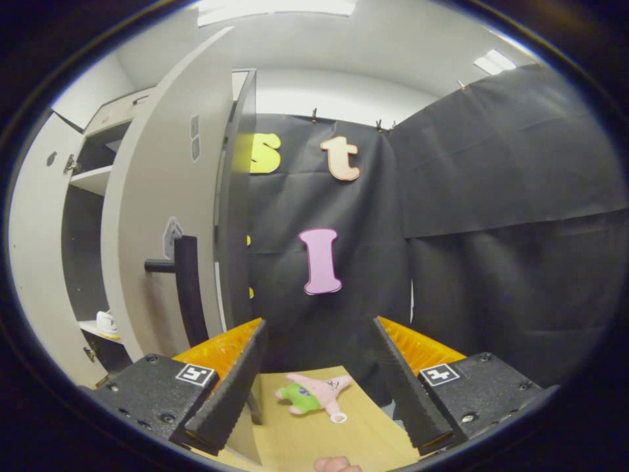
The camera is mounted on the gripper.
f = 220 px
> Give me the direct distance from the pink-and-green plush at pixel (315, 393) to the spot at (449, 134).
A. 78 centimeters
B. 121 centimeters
B
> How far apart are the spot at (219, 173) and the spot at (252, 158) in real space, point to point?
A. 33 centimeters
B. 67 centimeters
B
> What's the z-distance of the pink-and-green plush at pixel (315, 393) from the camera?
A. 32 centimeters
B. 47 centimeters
B
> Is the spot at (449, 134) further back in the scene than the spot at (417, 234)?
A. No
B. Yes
A
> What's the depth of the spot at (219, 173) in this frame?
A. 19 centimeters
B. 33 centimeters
B
